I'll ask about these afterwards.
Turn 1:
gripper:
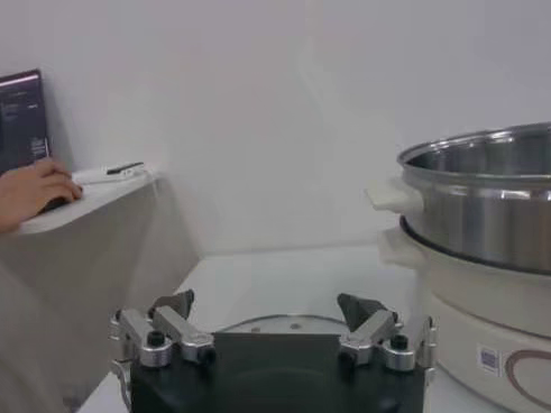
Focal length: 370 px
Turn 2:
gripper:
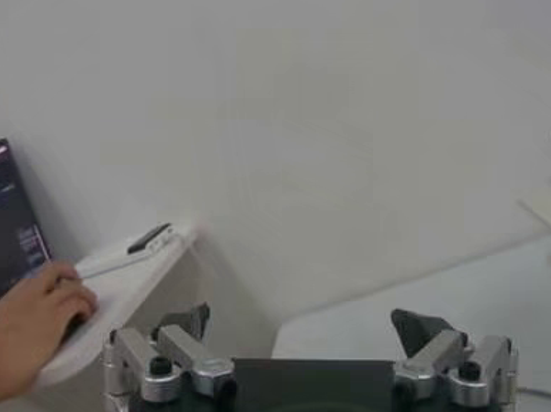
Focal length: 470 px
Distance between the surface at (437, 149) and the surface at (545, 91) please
Approximately 153mm
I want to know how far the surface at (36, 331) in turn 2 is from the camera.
Approximately 457mm
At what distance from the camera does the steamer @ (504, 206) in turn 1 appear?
Approximately 289mm
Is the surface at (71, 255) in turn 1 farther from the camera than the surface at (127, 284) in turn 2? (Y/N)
Y
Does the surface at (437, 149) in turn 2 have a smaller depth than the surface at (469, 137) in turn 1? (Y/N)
N
